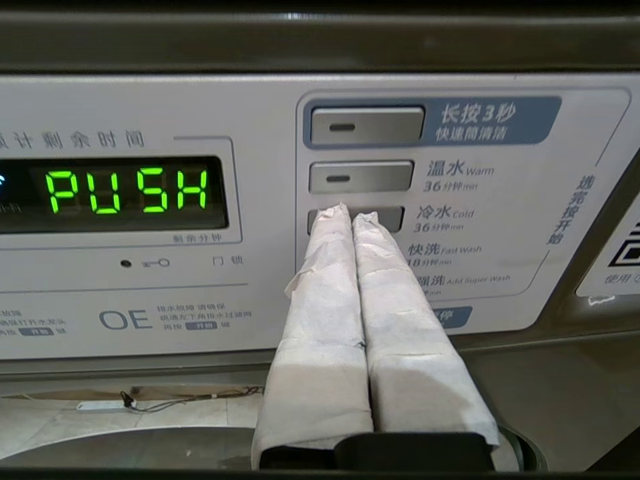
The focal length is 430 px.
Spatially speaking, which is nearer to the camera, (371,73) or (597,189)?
(371,73)

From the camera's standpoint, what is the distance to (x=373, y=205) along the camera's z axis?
0.12 metres

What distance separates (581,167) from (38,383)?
0.688ft

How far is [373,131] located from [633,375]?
0.23 m

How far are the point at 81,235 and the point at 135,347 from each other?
0.05 metres

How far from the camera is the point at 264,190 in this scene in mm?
112

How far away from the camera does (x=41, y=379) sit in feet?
0.55

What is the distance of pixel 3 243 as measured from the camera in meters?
0.12

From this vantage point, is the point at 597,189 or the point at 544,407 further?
the point at 544,407

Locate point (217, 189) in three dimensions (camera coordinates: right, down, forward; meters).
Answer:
(-0.027, -0.013, 0.113)

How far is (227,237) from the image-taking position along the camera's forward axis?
123 millimetres

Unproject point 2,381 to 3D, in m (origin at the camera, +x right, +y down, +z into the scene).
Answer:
(-0.127, 0.056, 0.167)

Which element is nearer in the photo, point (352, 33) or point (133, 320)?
point (352, 33)

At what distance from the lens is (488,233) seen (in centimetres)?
13.8

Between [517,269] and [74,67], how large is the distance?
144mm

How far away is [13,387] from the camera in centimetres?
17.1

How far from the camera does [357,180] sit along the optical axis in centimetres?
11.5

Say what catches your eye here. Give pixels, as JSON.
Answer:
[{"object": "cold-water button", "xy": [390, 218]}]
